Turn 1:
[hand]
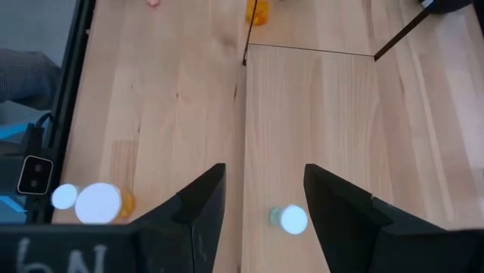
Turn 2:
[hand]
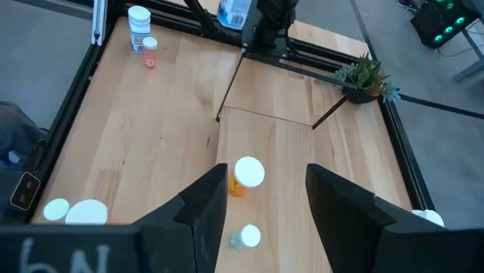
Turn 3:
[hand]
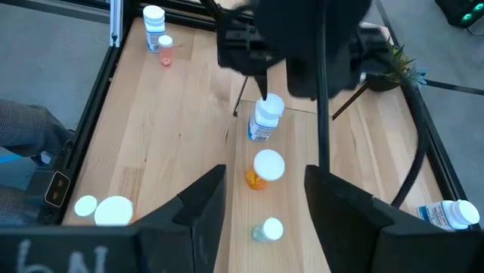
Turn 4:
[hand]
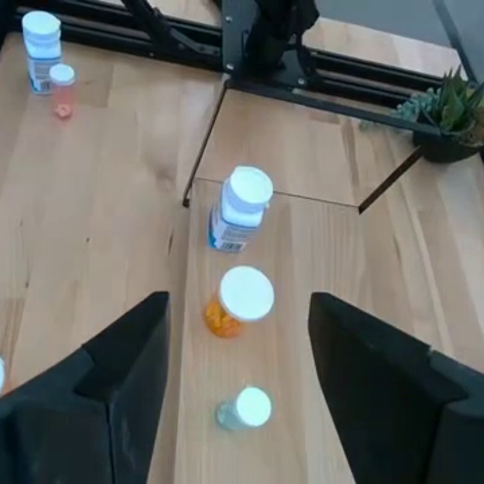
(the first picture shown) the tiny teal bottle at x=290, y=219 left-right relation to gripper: right
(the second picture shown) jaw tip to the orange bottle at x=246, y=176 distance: 24.3 cm
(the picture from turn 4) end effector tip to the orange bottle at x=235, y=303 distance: 23.4 cm
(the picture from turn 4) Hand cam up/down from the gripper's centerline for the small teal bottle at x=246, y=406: down
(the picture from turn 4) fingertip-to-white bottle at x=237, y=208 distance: 27.8 cm
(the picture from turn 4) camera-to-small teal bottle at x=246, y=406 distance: 30.7 cm
